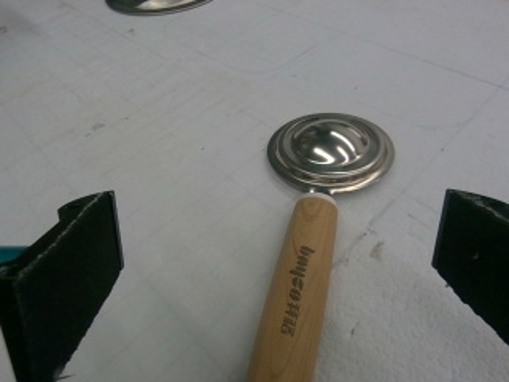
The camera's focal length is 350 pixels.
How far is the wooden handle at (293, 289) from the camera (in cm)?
13.6
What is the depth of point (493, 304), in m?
0.073
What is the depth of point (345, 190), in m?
0.187
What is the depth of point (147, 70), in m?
0.290
